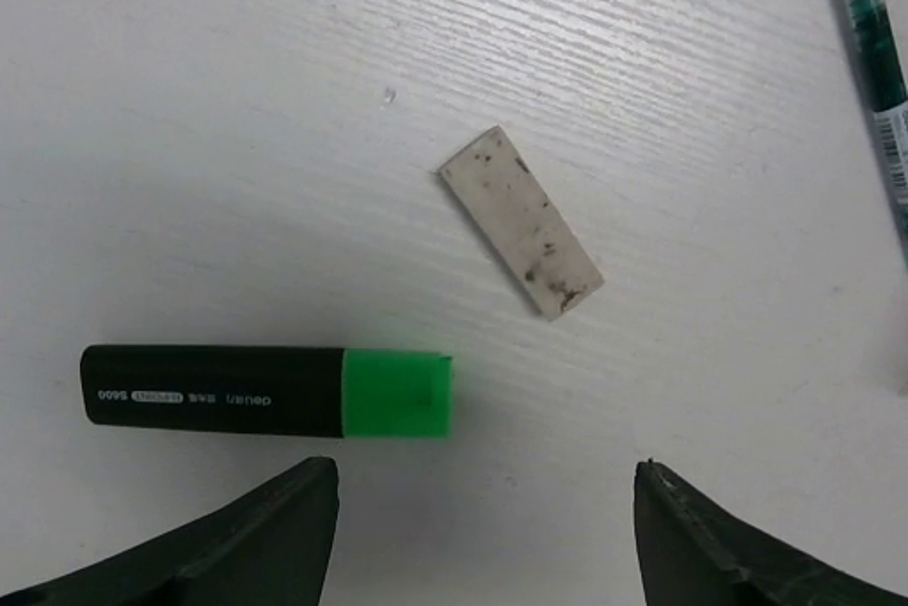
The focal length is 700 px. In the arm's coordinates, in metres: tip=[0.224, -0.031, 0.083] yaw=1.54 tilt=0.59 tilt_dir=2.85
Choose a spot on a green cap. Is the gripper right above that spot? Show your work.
Green cap: at (397, 391)
Where the gripper would land: (455, 387)
Offset right in the picture ≈ -0.017 m
Offset up in the picture ≈ -0.001 m
Picture right, in the arm's axes = (cos(yaw), sin(yaw)) = (cos(1.54), sin(1.54)) = (0.031, 1.000)
Picture up, in the arm's axes = (-sin(yaw), cos(yaw)) = (-1.000, 0.031)
Move = offset right × picture right + offset up × picture up = -0.017 × (0.031, 1.000) + (-0.001) × (-1.000, 0.031) = (0.000, -0.017) m
Target = tip + move = (0.224, -0.031) + (0.000, -0.017) = (0.224, -0.048) m
Length of the move = √(0.000² + (-0.017)²) = 0.017 m
Lined up (within 0.02 m)? 0.017 < 0.02, so yes
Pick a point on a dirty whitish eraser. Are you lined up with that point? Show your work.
Dirty whitish eraser: at (491, 178)
Where the gripper would land: (455, 387)
Offset right in the picture ≈ 0.011 m
Offset up in the picture ≈ 0.059 m
Picture right, in the arm's axes = (cos(yaw), sin(yaw)) = (cos(1.54), sin(1.54)) = (0.031, 1.000)
Picture up, in the arm's axes = (-sin(yaw), cos(yaw)) = (-1.000, 0.031)
Move = offset right × picture right + offset up × picture up = 0.011 × (0.031, 1.000) + 0.059 × (-1.000, 0.031) = (-0.059, 0.013) m
Target = tip + move = (0.224, -0.031) + (-0.059, 0.013) = (0.165, -0.018) m
Length of the move = √((-0.059)² + 0.013²) = 0.060 m
Lined up (within 0.02 m)? 0.060 ≥ 0.02, so no
